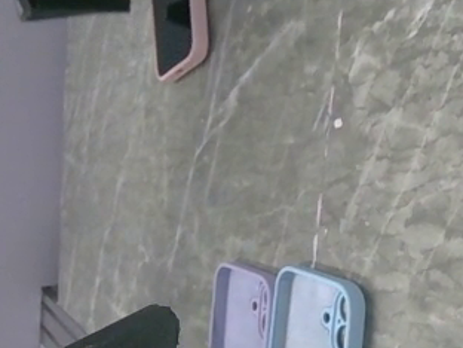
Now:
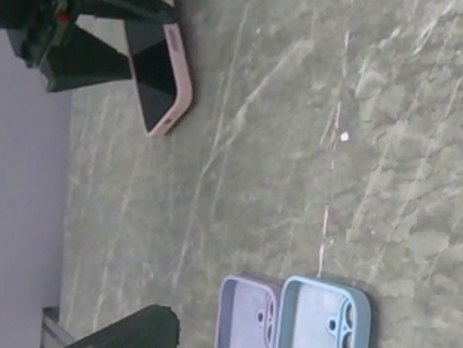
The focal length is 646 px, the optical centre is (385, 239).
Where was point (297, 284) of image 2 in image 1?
[291, 275]
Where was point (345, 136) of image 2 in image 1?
[338, 122]
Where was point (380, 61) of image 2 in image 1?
[374, 45]
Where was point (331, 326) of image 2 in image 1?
[325, 318]
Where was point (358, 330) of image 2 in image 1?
[352, 324]
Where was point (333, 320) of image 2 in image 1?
[327, 313]
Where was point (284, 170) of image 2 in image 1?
[277, 156]
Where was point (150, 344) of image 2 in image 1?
on the gripper
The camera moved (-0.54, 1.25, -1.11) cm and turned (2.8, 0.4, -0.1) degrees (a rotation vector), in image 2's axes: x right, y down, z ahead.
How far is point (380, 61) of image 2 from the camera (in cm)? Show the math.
Match in image 1: (374, 45)
Lens distortion: small
With the camera's turn undone = (374, 45) rotated by (-2.8, -0.4, 0.1) degrees = (370, 79)
Disparity in y = 79 - 61 = 18 px
Pixels from centre = 79 - 239 = -160 px
Depth = (focal length × move down - pixels from centre × move ahead) / disparity = (646 × 1.25 - (-160) × (-1.11)) / 18 = (807.5 - 177.6) / 18 = 629.9 / 18 = 35.0 cm
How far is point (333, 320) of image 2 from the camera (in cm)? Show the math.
Match in image 1: (327, 313)
Lens distortion: small
With the camera's turn undone = (327, 313) rotated by (-2.8, -0.4, 0.1) degrees = (322, 345)
Disparity in y = 345 - 320 = 25 px
Pixels from centre = 345 - 239 = 106 px
Depth = (focal length × move down - pixels from centre × move ahead) / disparity = (646 × 1.25 - 106 × (-1.11)) / 25 = (807.5 - (-117.66)) / 25 = 925.16 / 25 = 37.0 cm
